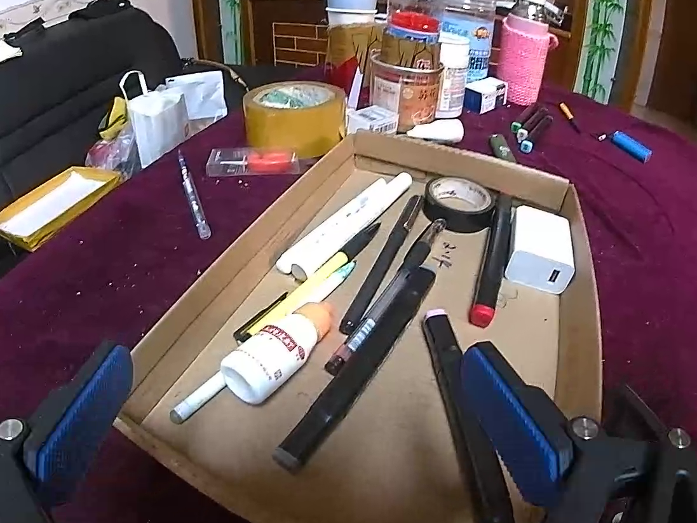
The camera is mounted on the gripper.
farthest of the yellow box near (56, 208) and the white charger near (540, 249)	The yellow box
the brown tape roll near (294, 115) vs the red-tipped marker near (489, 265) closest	The red-tipped marker
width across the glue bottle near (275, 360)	2.7 cm
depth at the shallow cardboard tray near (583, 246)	21.0 cm
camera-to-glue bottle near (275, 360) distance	17.3 cm
